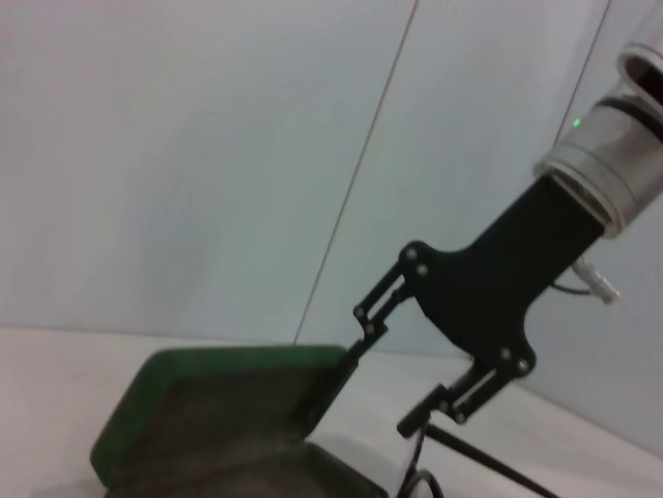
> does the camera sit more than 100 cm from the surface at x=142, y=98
no
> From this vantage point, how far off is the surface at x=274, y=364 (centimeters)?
30.8
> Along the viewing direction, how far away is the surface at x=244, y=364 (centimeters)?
29.0
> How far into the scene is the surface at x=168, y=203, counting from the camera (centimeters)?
49.9
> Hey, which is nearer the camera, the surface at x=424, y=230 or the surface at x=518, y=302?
surface at x=518, y=302
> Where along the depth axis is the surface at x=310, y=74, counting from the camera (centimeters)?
55.5
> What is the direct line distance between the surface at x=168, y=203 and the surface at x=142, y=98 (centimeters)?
8.4
